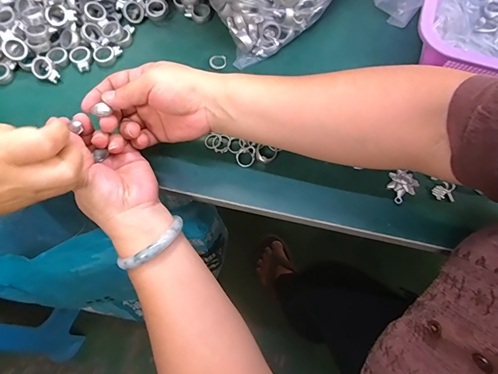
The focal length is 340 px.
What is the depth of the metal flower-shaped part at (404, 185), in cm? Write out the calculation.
Edge pixels: (388, 173), (403, 201)
Physical span ≈ 3.3 cm
Span in pixels = √((403 − 388)² + (201 − 173)²) = 32 px
Depth = focal length × physical span / span in pixels = 340 × 3.3 / 32 = 35.1 cm
